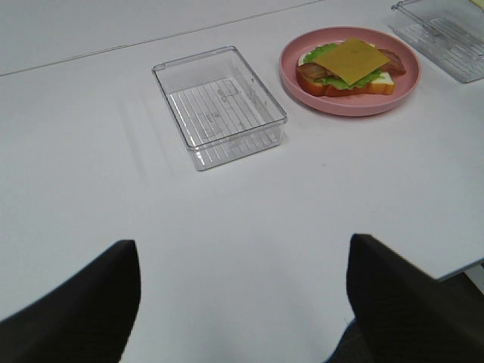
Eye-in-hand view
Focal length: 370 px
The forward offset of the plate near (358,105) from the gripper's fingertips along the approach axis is 406 mm.
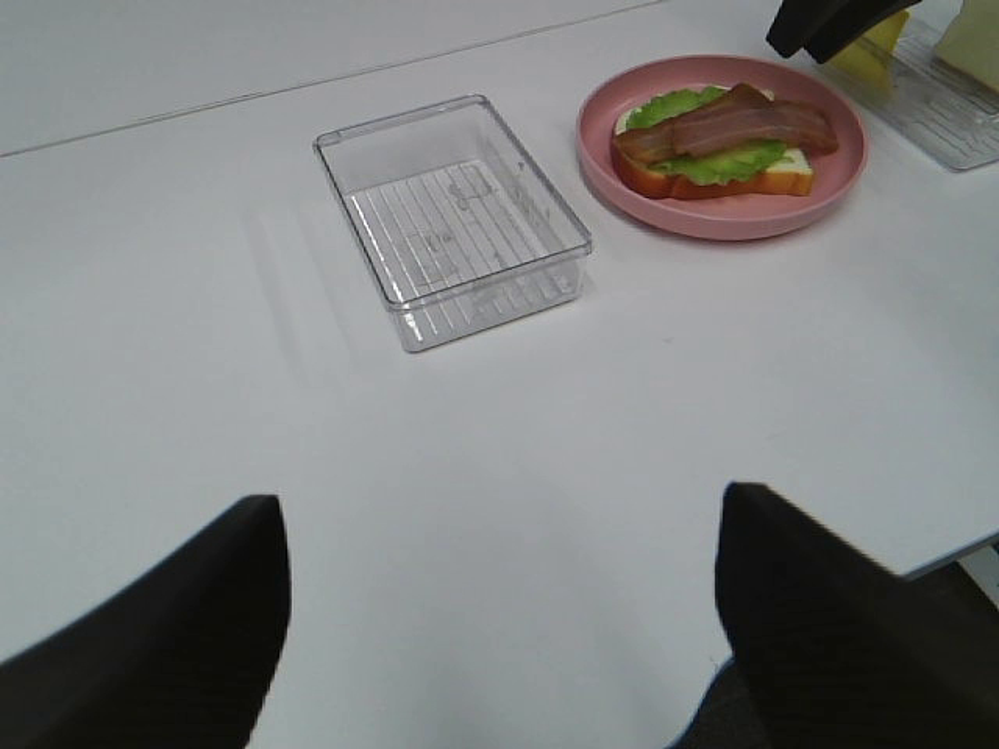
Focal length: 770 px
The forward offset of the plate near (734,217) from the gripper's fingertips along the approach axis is 406 mm.
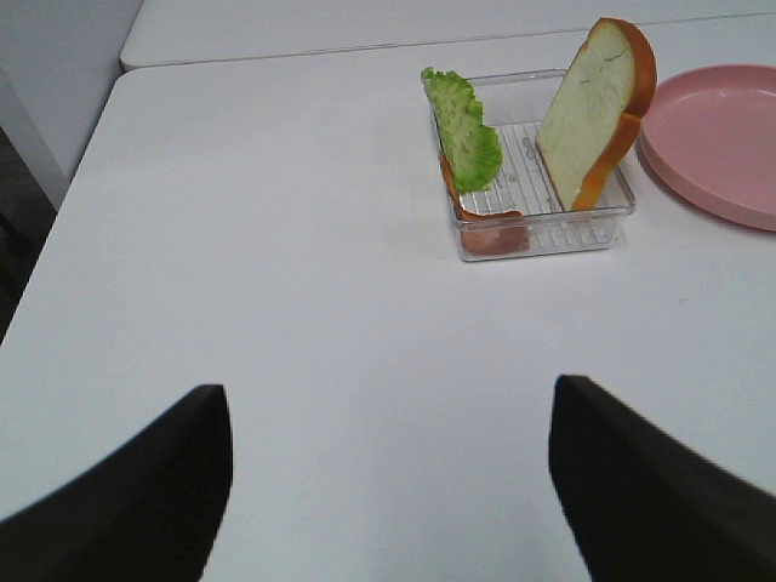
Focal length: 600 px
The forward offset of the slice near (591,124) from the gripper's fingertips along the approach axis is 369 mm.
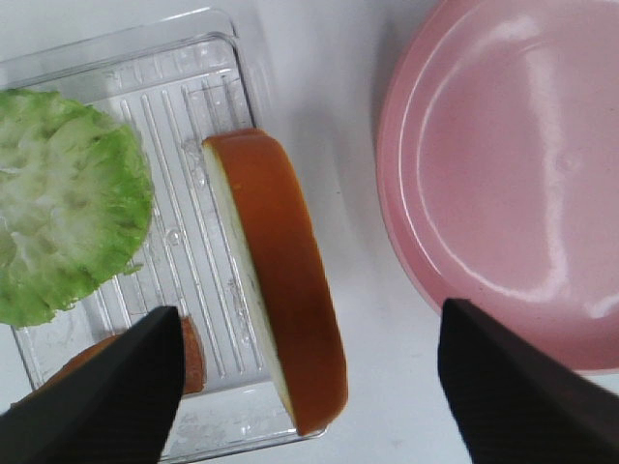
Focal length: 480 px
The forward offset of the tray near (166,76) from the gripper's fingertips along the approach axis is 160 mm.
